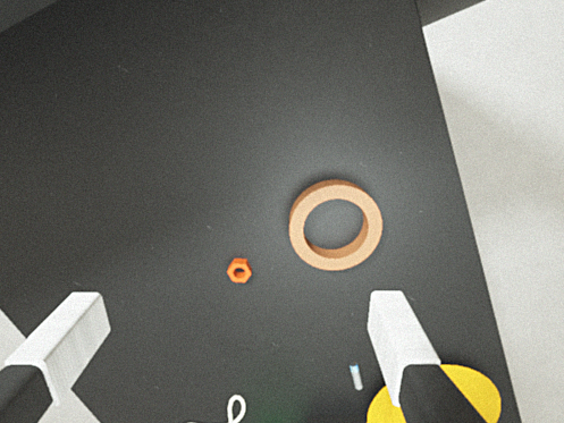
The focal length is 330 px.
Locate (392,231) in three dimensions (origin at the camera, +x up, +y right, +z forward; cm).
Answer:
(-2.5, 13.6, 41.1)

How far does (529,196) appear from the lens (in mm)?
1087

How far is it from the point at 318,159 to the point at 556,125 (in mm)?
1030

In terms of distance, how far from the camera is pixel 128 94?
353mm

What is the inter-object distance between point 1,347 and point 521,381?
81.93 inches

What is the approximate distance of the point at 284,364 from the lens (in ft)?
1.585

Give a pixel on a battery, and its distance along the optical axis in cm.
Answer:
(355, 375), 47.8 cm

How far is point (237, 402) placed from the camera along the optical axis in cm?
50.8

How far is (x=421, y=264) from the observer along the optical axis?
0.428 meters

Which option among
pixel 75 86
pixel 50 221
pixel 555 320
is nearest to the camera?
pixel 75 86

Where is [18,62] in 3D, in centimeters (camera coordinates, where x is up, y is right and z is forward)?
(15.3, -27.2, 34.1)

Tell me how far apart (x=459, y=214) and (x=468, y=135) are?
0.746 metres

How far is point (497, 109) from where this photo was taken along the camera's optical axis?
0.991 meters

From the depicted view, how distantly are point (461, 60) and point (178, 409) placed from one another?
108.4cm

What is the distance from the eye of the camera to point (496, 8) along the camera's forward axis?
2.955 ft

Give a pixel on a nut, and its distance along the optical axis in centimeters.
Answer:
[240, 264], 41.0 centimeters

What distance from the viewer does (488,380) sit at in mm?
475

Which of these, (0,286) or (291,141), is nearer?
(291,141)
